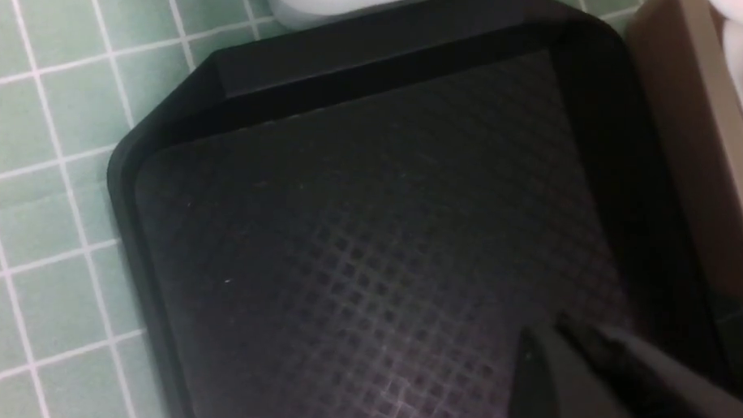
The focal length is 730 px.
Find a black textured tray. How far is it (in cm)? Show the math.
Pixel: (392, 190)
Edges: (145, 316), (667, 177)
Apparent span = √((667 - 145)² + (316 - 177)²) = 540 px
Physical span ≈ 30.0 cm
Distance from the camera = focal length · physical span / apparent span = 730 · 30.0 / 540 = 40.6 cm
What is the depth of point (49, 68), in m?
0.387
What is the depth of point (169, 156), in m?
0.389
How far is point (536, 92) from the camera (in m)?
0.431
